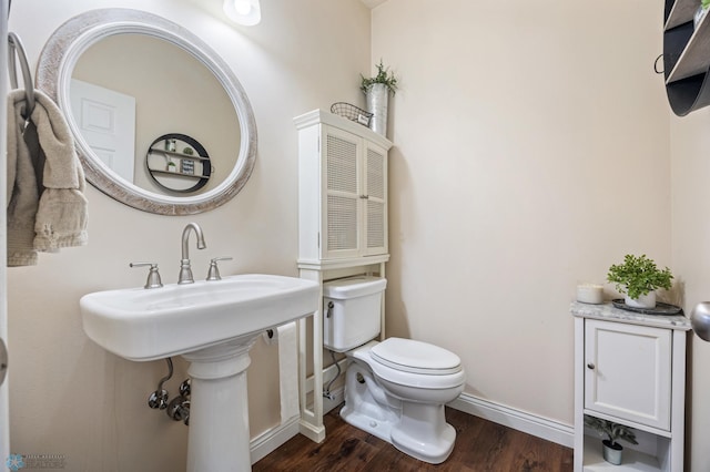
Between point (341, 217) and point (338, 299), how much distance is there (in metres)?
0.45

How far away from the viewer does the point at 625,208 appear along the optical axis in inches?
55.4

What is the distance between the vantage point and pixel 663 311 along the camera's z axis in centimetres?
119

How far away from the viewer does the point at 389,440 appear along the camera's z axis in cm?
156

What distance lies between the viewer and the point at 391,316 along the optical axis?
2.13m

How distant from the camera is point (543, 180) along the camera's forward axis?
5.24ft

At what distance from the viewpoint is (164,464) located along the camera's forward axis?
3.76 feet

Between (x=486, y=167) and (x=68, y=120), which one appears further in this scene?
(x=486, y=167)

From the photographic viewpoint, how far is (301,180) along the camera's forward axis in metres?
1.65

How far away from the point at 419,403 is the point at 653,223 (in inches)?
53.0

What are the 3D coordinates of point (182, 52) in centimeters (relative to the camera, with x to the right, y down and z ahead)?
(-70, -75, 124)

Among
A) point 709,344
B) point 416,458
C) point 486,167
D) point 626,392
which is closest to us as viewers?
point 709,344

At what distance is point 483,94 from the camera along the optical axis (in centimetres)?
177

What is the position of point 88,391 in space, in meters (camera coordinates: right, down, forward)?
(-0.86, 0.50, 0.98)

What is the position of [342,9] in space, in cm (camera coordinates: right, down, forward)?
(-8, -150, 200)

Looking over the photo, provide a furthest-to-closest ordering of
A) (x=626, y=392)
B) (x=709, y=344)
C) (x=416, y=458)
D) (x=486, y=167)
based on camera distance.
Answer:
(x=486, y=167) > (x=416, y=458) > (x=626, y=392) > (x=709, y=344)

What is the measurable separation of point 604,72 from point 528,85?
1.04 feet

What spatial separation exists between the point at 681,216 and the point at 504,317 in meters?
0.87

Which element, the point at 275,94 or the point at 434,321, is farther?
the point at 434,321

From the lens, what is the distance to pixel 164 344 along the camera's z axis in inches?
28.2

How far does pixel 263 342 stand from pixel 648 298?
1.68 metres

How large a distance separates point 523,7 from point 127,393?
2.55 meters

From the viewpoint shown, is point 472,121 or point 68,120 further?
point 472,121
